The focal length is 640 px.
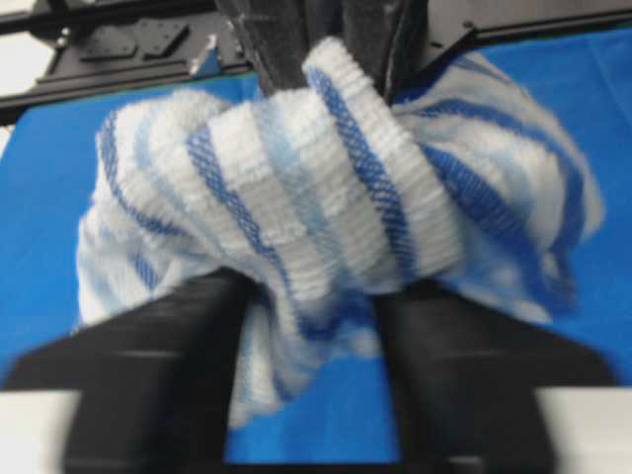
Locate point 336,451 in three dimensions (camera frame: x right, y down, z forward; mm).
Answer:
(13, 106, 332)

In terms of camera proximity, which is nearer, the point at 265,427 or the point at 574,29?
the point at 265,427

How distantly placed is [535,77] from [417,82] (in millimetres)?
92

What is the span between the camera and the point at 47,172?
518mm

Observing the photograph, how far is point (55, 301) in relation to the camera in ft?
1.405

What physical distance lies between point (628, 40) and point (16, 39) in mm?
602

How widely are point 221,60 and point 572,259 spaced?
34.2 centimetres

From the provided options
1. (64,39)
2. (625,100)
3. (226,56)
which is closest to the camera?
(625,100)

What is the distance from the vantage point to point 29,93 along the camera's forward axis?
1.935ft

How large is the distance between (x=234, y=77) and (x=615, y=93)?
1.000 ft

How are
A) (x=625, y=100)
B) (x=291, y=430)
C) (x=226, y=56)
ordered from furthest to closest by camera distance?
(x=226, y=56), (x=625, y=100), (x=291, y=430)

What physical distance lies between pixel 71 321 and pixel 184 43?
1.069ft

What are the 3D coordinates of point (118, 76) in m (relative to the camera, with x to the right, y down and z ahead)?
(-0.180, -0.159, 0.598)

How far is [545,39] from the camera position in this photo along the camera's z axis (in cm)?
53.2

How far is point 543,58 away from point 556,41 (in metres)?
0.024

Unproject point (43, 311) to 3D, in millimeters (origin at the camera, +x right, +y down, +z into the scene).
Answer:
(-177, 43, 424)

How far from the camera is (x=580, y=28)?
0.528 m

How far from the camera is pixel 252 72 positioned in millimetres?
555

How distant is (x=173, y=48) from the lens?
624mm

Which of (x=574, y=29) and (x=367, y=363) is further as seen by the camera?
(x=574, y=29)

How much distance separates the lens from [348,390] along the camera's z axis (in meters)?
0.353

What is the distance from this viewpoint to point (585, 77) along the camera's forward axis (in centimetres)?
49.1

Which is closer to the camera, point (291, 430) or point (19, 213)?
point (291, 430)
